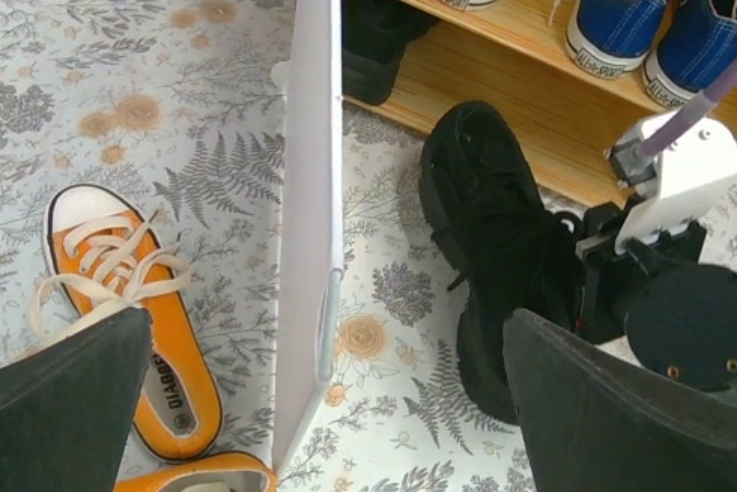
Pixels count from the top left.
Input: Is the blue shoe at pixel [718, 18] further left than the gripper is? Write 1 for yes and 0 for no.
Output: 0
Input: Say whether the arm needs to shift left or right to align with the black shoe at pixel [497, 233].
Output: right
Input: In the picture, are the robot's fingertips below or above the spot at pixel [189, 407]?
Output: above
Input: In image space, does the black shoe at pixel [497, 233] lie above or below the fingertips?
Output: above
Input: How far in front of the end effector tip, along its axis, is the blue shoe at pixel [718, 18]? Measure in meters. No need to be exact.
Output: 0.32 meters
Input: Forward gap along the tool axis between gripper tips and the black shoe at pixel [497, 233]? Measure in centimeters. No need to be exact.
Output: 22 centimeters
